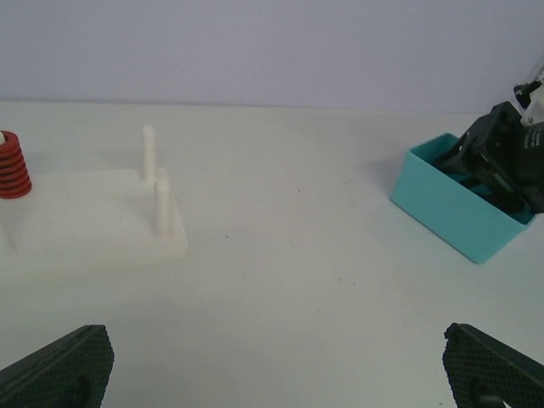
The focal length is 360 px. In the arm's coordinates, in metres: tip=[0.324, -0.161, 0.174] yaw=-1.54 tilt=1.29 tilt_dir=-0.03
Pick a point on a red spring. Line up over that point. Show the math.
Red spring: pixel (6, 164)
Spot straight below the gripper: below the picture
Gap right in the picture: about -0.201 m
Gap up in the picture: about 0.201 m
Picture right, in the arm's axes = (cos(yaw), sin(yaw)) = (cos(-1.54), sin(-1.54)) = (0.031, -1.000)
Picture up, in the arm's axes = (-sin(yaw), cos(yaw)) = (1.000, 0.031)
Move = gap right * picture right + gap up * picture up = -0.201 * (0.031, -1.000) + 0.201 * (1.000, 0.031) = (0.195, 0.207) m
Target = tip + move = (0.324, -0.161) + (0.195, 0.207) = (0.519, 0.046) m
Distance to move = sqrt(0.195^2 + 0.207^2) = 0.284 m
Lined up before the move (within 0.02 m)? 0.284 >= 0.02, so no
